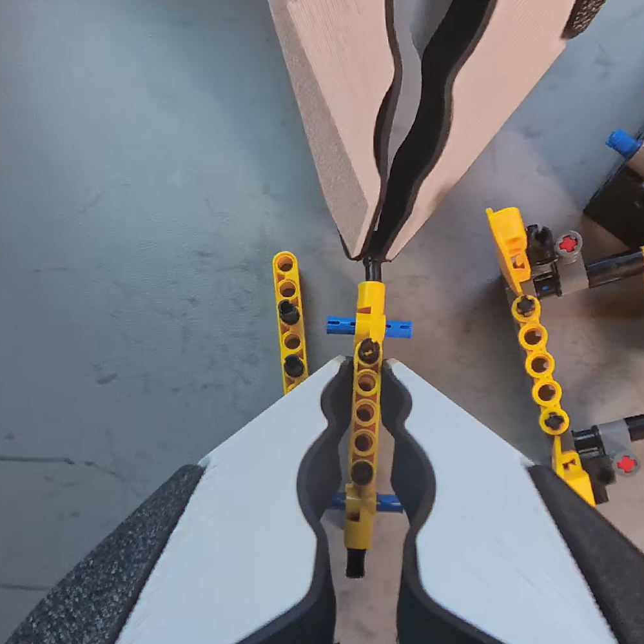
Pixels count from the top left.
Compute the depth of the spot at (156, 528) in camera coordinates. In cm, please. Digits only. 8.0
Compute the depth of the spot at (365, 393) in camera coordinates. In cm, please. Digits only. 13.7
Compute the depth of the spot at (7, 277) in camera coordinates. In cm, please. Digits only. 17.7
Compute the depth of the spot at (139, 631) in camera coordinates. In cm, please. Digits only. 6.3
Compute the depth of the spot at (564, 177) in camera coordinates. In cm, please. Digits only. 17.7
Compute the depth of the spot at (314, 293) in camera coordinates. In cm, please. Digits only. 17.1
Compute the norm of the vector from the spot at (139, 631) to the spot at (469, 338). In cm, please. Digits only. 12.9
